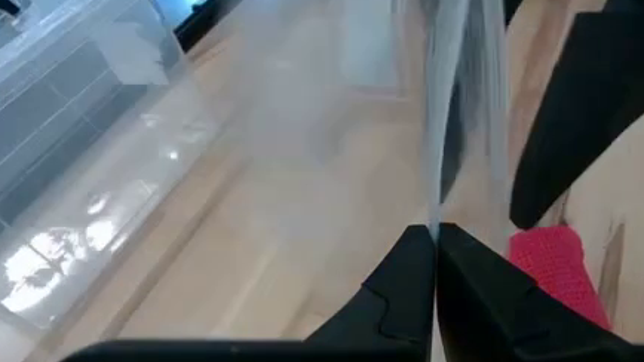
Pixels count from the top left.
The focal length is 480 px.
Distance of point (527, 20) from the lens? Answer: 40.8 centimeters.
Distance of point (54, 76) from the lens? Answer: 30.6 centimeters.
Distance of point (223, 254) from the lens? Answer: 34.6 centimeters.
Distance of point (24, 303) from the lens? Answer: 34.2 centimeters.
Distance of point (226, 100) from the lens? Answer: 48.1 centimeters.
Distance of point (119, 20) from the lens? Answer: 33.0 centimeters.
